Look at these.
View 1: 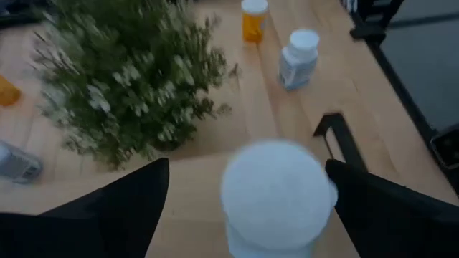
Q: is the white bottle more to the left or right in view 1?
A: right
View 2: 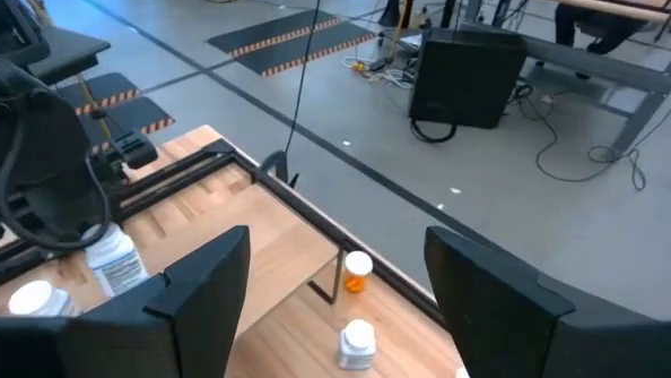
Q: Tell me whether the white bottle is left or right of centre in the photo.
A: left
